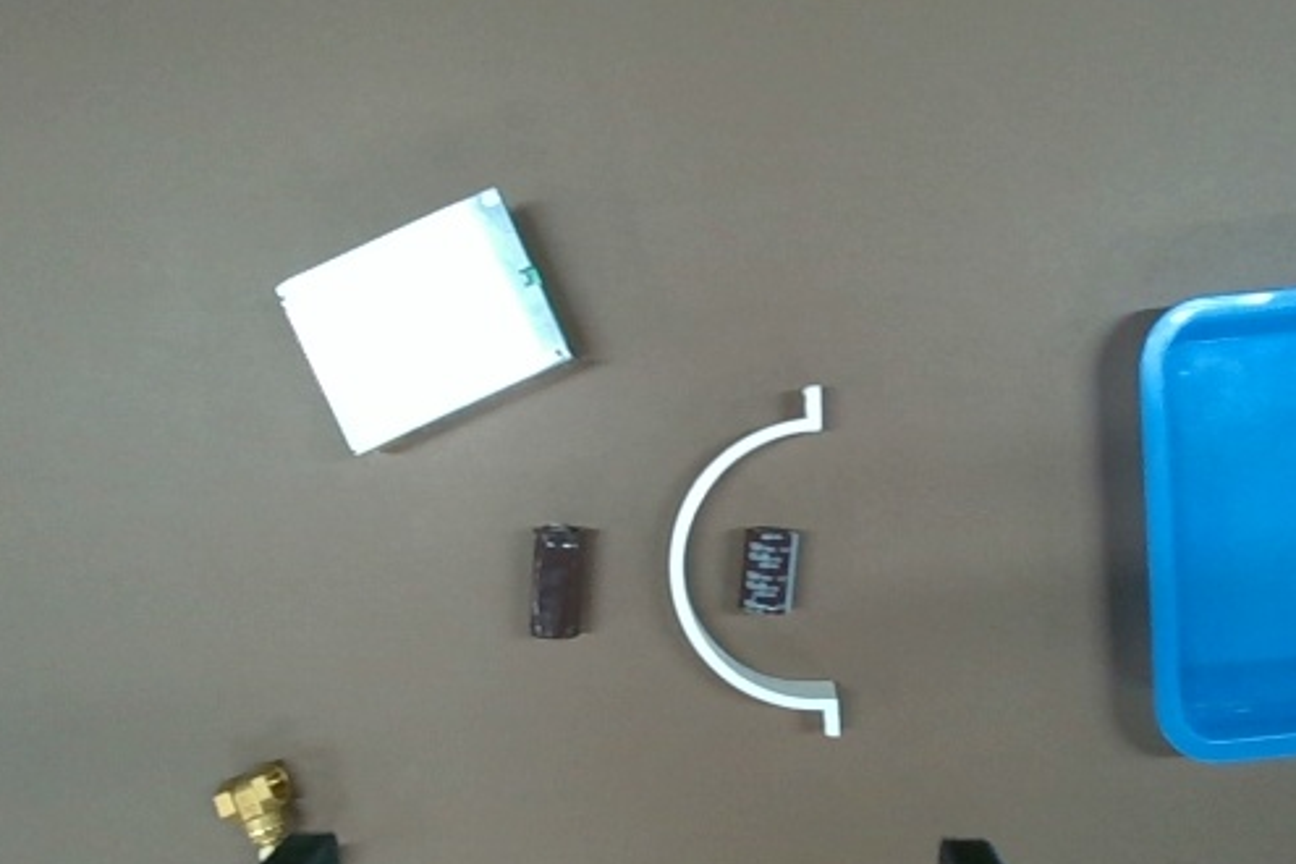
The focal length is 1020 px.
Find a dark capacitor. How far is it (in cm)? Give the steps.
Pixel: (765, 569)
Edge pixels: (766, 614), (772, 528)
Size in the image = sqrt((772 - 766)^2 + (614 - 528)^2) = 86 px
Actual size ≈ 4.8 cm
Depth = focal length * actual size / size in the image = 1020 * 4.8 / 86 = 56.9 cm
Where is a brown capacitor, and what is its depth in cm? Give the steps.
Pixel: (551, 579)
Edge pixels: (555, 638), (562, 523)
Size in the image = sqrt((562 - 555)^2 + (638 - 523)^2) = 115 px
Actual size ≈ 6.5 cm
Depth = focal length * actual size / size in the image = 1020 * 6.5 / 115 = 57.7 cm
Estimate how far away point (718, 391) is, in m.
0.584
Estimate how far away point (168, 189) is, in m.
0.570
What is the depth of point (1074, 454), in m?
0.589
